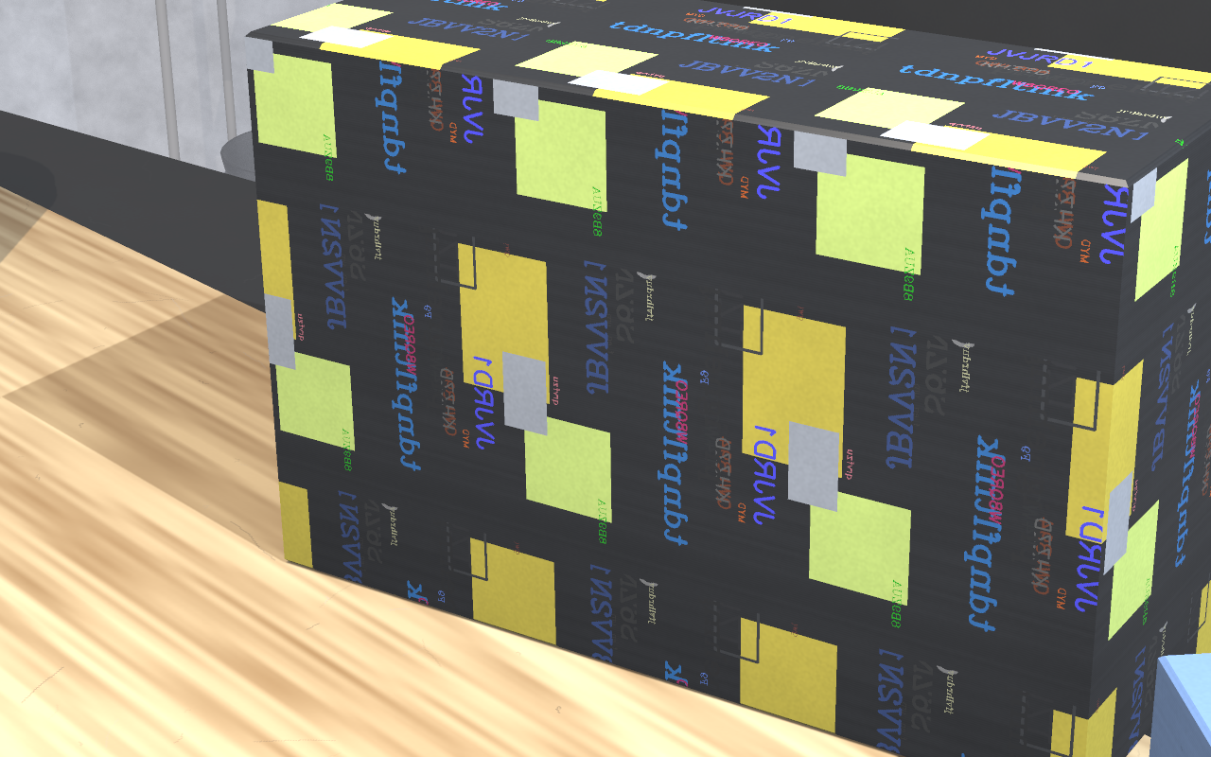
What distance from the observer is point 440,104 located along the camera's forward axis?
15.51 inches

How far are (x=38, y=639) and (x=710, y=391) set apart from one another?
136 millimetres

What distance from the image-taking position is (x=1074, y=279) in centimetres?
34.0

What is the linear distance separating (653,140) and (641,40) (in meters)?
0.037

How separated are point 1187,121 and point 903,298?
0.165ft

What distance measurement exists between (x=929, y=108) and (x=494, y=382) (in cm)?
9.2

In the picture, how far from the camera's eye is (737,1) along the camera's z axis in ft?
2.842

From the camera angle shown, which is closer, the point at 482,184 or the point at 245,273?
the point at 482,184

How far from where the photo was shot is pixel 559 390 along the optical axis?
0.401 metres

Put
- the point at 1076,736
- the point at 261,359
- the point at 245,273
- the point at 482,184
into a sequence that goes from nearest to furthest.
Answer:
the point at 1076,736 → the point at 482,184 → the point at 261,359 → the point at 245,273

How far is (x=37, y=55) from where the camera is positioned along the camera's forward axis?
116.72 inches

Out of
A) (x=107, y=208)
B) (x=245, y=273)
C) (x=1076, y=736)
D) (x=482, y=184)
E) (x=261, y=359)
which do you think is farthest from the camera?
(x=107, y=208)

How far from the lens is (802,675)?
0.392 meters

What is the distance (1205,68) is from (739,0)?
0.185 meters

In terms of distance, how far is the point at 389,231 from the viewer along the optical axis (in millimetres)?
410

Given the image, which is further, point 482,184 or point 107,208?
point 107,208

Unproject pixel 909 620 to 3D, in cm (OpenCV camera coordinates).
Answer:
(4.8, 3.8, 37.6)

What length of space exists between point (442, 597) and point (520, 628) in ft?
0.058

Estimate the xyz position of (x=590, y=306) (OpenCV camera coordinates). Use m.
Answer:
(-0.002, -0.012, 0.391)

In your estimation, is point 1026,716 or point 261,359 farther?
point 261,359

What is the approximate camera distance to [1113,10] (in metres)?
0.768

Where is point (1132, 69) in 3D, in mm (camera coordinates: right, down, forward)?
(85, -50, 383)

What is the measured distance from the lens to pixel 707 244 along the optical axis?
1.225 ft
